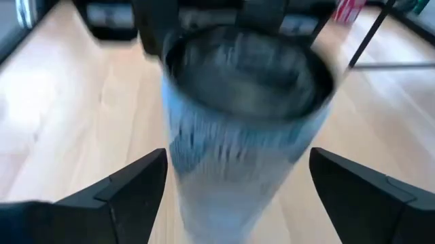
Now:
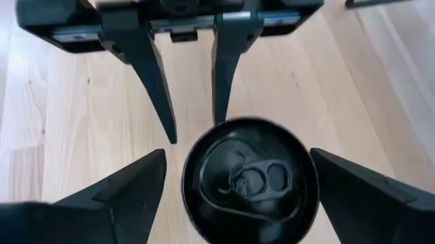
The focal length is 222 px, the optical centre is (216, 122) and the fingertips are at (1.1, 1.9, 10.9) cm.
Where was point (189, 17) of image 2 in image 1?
[215, 7]
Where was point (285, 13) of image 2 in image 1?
[304, 15]
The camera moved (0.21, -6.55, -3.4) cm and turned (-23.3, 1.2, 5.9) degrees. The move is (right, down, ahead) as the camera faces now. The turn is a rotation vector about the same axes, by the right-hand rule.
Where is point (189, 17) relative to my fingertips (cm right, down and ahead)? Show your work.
In image 1: (215, 7)
Lens distortion: small
Without the rotation = (215, 7) rotated by (23.3, -1.2, -5.9) degrees = (186, -148)
Shift in y = -148 - 17 = -165 px
Pixels from centre = -148 - 122 = -270 px
Depth = (focal length * move down - pixels from centre * move ahead) / shift = (222 * (-6.55) - (-270) * (-3.4)) / (-165) = (-1454.1 - 918) / (-165) = -2372.1 / (-165) = 14.4 cm
Right of the camera = (x - centre x) * depth / focal length = (189 - 216) * 14.4 / 222 = -1.8 cm
Down from the camera = (y - centre y) * depth / focal length = (17 - 122) * 14.4 / 222 = -6.8 cm
Offset = (right, down, depth) - fingertips = (-1.8, -6.8, 14.4) - (1.1, 1.9, 10.9) = (-2.9, -8.7, 3.5) cm
Is that point where the fingertips would close? no
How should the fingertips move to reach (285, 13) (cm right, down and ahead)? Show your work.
In image 1: (304, 15)
Lens distortion: small
Without the rotation = (304, 15) rotated by (23.3, -1.2, -5.9) degrees = (310, -145)
Shift in y = -145 - 13 = -158 px
Pixels from centre = -145 - 122 = -267 px
Depth = (focal length * move down - pixels from centre * move ahead) / shift = (222 * (-6.55) - (-267) * (-3.4)) / (-158) = (-1454.1 - 907.8) / (-158) = -2361.9 / (-158) = 14.9 cm
Right of the camera = (x - centre x) * depth / focal length = (285 - 216) * 14.9 / 222 = 4.6 cm
Down from the camera = (y - centre y) * depth / focal length = (13 - 122) * 14.9 / 222 = -7.3 cm
Offset = (right, down, depth) - fingertips = (4.6, -7.3, 14.9) - (1.1, 1.9, 10.9) = (3.5, -9.2, 4.0) cm
Is that point where the fingertips would close? no
